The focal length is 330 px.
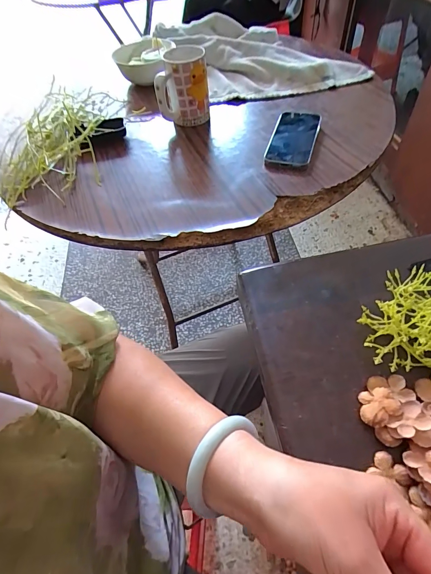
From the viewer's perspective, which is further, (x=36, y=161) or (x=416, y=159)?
(x=416, y=159)

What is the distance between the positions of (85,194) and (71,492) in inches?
19.54

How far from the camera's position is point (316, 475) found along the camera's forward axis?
0.203 metres

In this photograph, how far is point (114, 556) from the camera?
282 millimetres

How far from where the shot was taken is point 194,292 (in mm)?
1386

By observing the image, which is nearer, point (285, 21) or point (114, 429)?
point (114, 429)

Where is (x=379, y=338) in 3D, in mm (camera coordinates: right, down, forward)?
(163, 51, 325)

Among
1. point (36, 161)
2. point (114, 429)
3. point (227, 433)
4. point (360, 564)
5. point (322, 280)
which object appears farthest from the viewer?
point (36, 161)

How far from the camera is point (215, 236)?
494 millimetres

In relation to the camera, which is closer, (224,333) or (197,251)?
(224,333)

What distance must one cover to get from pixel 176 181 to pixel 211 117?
298 millimetres

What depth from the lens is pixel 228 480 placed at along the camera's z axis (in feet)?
0.698

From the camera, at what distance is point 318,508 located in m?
0.183

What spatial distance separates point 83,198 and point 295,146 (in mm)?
395

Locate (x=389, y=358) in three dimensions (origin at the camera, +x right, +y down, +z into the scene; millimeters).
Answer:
(167, 69, 313)

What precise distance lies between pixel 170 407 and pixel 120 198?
41.2 centimetres

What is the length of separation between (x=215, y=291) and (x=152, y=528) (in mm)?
1060

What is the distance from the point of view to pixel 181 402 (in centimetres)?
26.8

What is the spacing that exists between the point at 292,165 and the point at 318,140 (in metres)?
0.088

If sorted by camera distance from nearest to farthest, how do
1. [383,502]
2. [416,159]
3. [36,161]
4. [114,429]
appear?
[383,502], [114,429], [36,161], [416,159]

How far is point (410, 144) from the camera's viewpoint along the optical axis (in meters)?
1.331

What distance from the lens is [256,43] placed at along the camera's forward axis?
34.44 inches

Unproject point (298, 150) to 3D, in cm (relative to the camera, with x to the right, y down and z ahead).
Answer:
(15.1, -24.8, 59.1)
